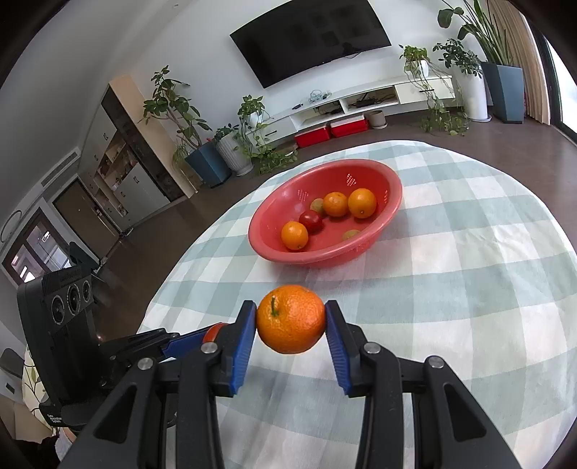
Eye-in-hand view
[request] If you measured straight from the orange at x=291, y=318 to the surface at x=122, y=339 with a ruler, what would you get? Give it in metres.
[reply] about 0.17 m
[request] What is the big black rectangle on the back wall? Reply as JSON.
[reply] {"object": "television"}
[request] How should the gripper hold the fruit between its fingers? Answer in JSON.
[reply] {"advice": "Grip it gently but securely on opposite sides, without squeezing hard enough to bruise it."}
[request] How far are the surface at x=119, y=349 and the surface at x=195, y=154 from each other? Give it in metres.
[reply] about 2.59 m
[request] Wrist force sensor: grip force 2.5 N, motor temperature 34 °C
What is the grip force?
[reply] The grip force is 2.5 N.
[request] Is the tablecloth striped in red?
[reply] No, it's pale green and white checked.
